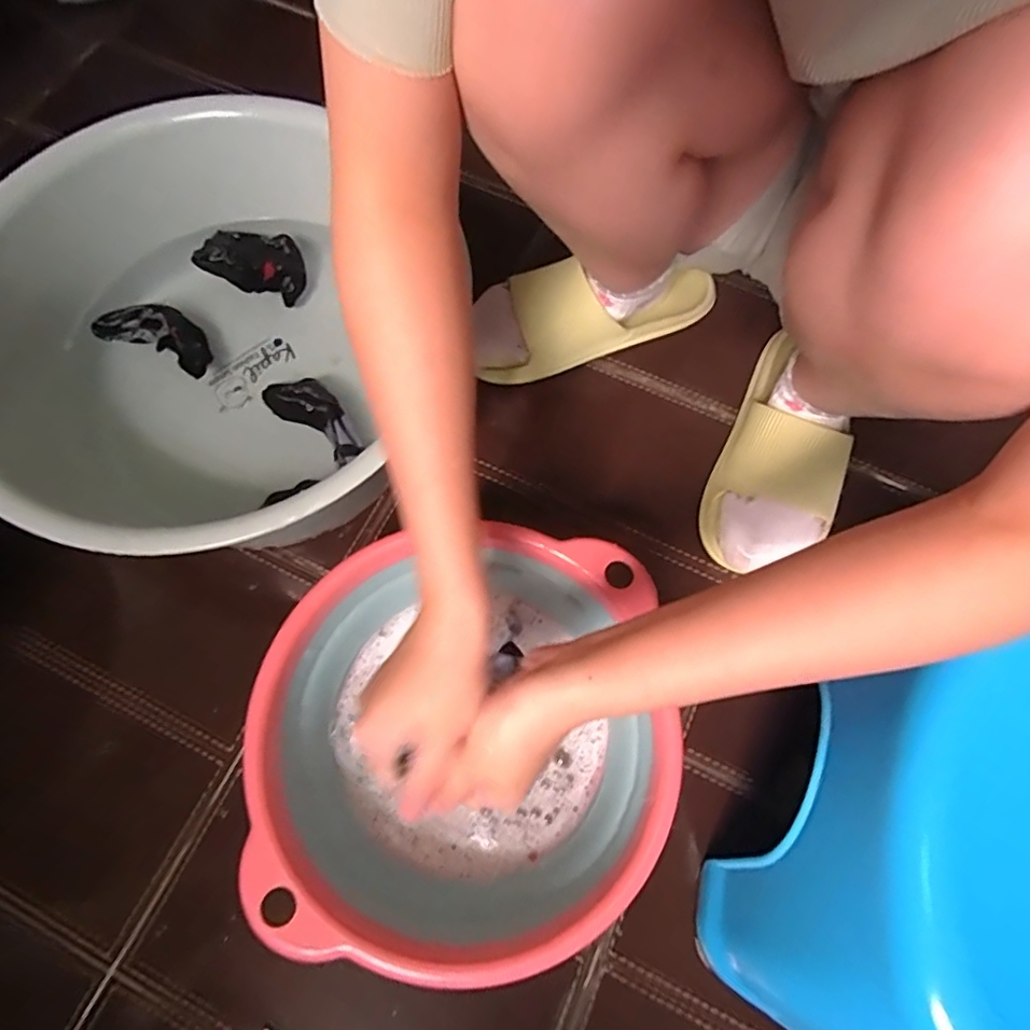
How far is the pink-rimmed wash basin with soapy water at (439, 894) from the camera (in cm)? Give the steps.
Edge pixels: (490, 521), (490, 988)
Real size ≈ 32.9 cm
Apparent size = 988 - 521 = 467 px
Focal length ≈ 600 px
Depth = focal length * real size / apparent size = 600 * 32.9 / 467 = 42.3 cm
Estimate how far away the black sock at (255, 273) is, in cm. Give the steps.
Edge pixels: (193, 252), (305, 291)
Real size ≈ 11.2 cm
Apparent size = sqrt((305 - 193)^2 + (291 - 252)^2) = 119 px
Depth = focal length * real size / apparent size = 600 * 11.2 / 119 = 56.5 cm
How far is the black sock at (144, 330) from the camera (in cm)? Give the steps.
Edge pixels: (100, 315), (212, 362)
Real size ≈ 10.9 cm
Apparent size = sqrt((212 - 100)^2 + (362 - 315)^2) = 121 px
Depth = focal length * real size / apparent size = 600 * 10.9 / 121 = 54.0 cm
